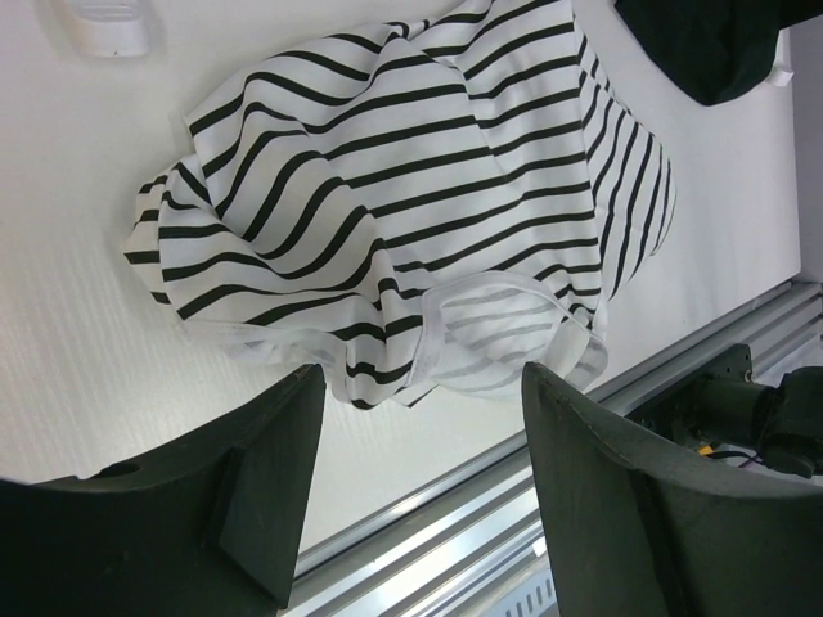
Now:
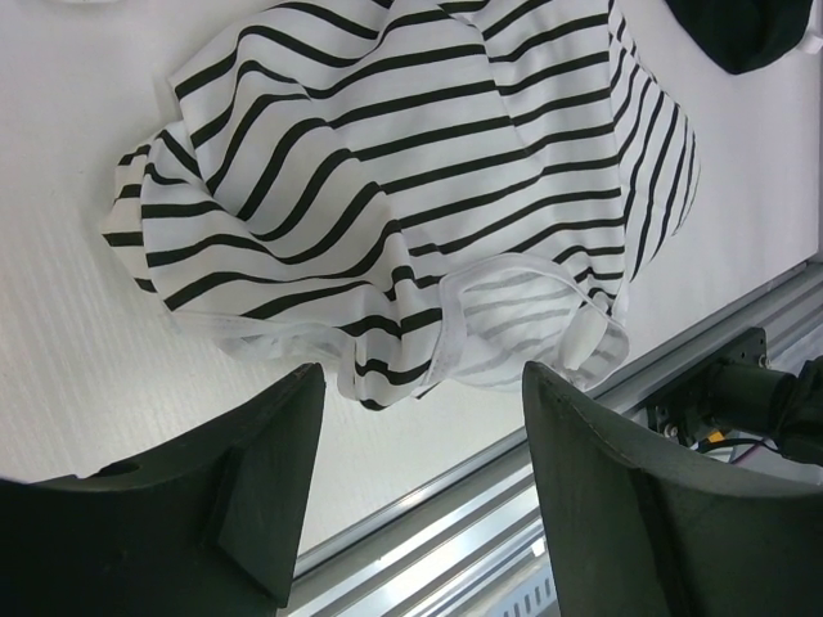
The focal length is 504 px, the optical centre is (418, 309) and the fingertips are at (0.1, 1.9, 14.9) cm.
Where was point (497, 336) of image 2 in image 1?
[483, 348]
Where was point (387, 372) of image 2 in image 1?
[374, 373]
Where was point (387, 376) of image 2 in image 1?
[374, 377]
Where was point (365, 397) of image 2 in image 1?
[356, 397]
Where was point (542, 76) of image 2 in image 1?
[519, 111]
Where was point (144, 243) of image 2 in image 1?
[161, 260]
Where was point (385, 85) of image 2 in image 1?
[374, 121]
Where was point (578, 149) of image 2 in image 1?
[554, 176]
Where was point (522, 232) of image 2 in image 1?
[504, 251]
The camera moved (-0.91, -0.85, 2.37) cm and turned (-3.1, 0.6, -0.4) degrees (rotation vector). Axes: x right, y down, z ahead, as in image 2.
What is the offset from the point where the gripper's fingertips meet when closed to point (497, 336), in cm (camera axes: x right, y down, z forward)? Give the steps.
Match in image 1: (483, 348)
Lens distortion: small
Without the rotation = (483, 348) rotated by (3.1, -0.6, 0.4) degrees = (477, 321)
Shift in x = 477 - 497 = -20 px
Pixels from centre = 477 - 418 = 59 px
Depth = (focal length × move right - pixels from centre × move ahead) / shift = (504 × (-0.91) - 59 × 2.37) / (-20) = (-458.64 - 139.83) / (-20) = -598.47 / (-20) = 29.9 cm
Right of the camera = (x - centre x) × depth / focal length = (497 - 418) × 29.9 / 504 = 4.7 cm
Down from the camera = (y - centre y) × depth / focal length = (336 - 309) × 29.9 / 504 = 1.6 cm
Offset = (right, down, depth) - fingertips = (4.7, 1.6, 29.9) - (0.1, 1.9, 14.9) = (4.6, -0.3, 15.0) cm
Between the fingers? no
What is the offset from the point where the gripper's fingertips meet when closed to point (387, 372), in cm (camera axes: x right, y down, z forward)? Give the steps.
Match in image 1: (374, 373)
Lens distortion: small
Without the rotation = (374, 373) rotated by (3.1, -0.6, 0.4) degrees = (369, 345)
Shift in y = 345 - 372 = -27 px
Pixels from centre = 345 - 309 = 36 px
Depth = (focal length × move down - pixels from centre × move ahead) / shift = (504 × (-0.85) - 36 × 2.37) / (-27) = (-428.4 - 85.32) / (-27) = -513.72 / (-27) = 19.0 cm
Right of the camera = (x - centre x) × depth / focal length = (387 - 418) × 19.0 / 504 = -1.2 cm
Down from the camera = (y - centre y) × depth / focal length = (372 - 309) × 19.0 / 504 = 2.4 cm
Offset = (right, down, depth) - fingertips = (-1.2, 2.4, 19.0) - (0.1, 1.9, 14.9) = (-1.3, 0.5, 4.1) cm
Between the fingers? no
